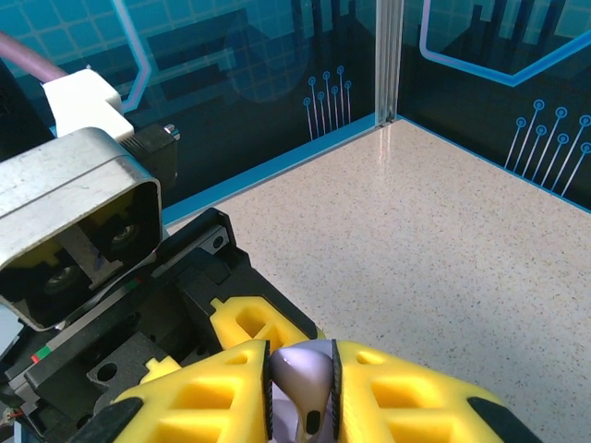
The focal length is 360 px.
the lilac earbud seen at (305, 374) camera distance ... 3 inches
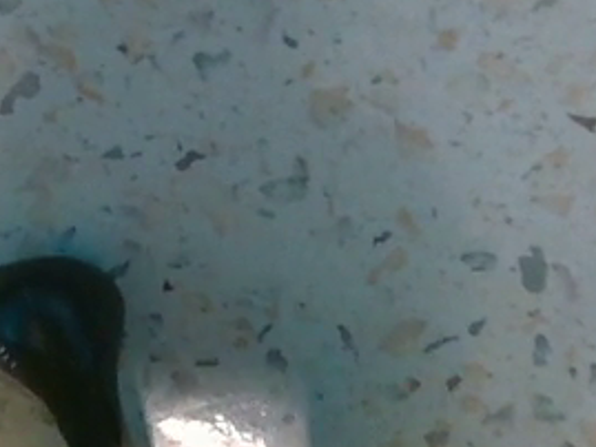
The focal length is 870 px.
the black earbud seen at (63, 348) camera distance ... 3 inches
